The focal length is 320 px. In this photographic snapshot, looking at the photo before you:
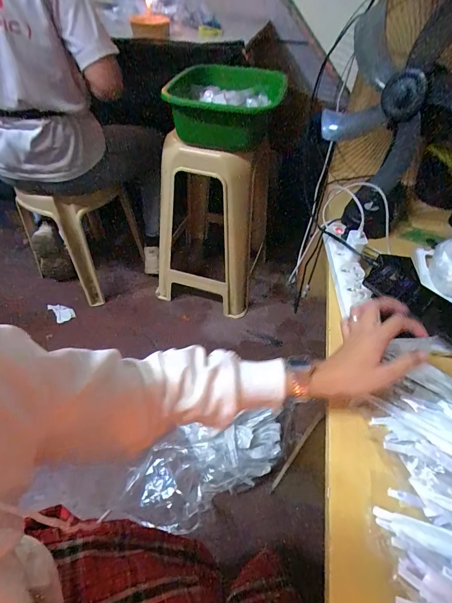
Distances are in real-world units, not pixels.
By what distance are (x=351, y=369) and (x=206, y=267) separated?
3.991 feet

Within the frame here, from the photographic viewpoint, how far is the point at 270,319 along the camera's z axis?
1249 mm

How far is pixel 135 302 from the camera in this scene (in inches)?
52.81

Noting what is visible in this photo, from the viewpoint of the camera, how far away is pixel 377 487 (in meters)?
0.362

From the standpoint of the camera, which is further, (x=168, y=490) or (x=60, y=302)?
(x=60, y=302)

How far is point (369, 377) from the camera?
361 millimetres

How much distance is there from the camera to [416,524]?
1.042ft

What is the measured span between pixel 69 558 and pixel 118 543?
59 mm

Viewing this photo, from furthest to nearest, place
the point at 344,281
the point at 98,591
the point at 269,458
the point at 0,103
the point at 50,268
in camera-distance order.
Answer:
the point at 50,268
the point at 269,458
the point at 0,103
the point at 344,281
the point at 98,591

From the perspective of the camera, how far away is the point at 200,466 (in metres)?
0.813

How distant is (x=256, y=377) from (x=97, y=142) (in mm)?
747

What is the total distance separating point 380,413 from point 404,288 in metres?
0.203

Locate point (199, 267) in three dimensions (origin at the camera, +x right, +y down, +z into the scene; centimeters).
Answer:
(-13.1, -16.4, 154.8)

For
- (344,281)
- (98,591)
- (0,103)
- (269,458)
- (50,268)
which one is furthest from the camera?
(50,268)

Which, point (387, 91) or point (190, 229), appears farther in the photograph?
point (190, 229)

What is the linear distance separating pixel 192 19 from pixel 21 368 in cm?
127.6

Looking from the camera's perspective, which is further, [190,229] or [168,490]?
[190,229]

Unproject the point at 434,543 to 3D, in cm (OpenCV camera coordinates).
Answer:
(19.9, 23.0, 30.4)

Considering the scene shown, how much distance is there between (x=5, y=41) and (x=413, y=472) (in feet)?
3.171

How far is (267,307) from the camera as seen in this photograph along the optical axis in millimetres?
1252

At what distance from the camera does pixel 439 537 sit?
0.306 meters

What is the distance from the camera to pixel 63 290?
1304mm

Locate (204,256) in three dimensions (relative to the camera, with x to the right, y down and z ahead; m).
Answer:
(-0.101, -0.209, 1.483)
